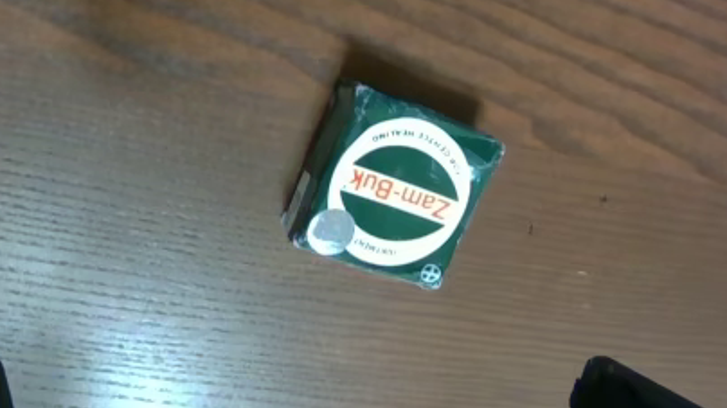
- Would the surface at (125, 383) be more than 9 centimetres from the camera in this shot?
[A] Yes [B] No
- [A] Yes
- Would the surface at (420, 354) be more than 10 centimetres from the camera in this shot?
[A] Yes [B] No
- [A] Yes
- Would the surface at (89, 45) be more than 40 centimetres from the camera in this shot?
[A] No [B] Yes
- [A] No
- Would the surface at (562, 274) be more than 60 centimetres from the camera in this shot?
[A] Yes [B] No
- [B] No
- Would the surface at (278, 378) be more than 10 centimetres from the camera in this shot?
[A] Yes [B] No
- [A] Yes
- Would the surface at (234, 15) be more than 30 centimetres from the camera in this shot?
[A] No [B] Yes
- [A] No
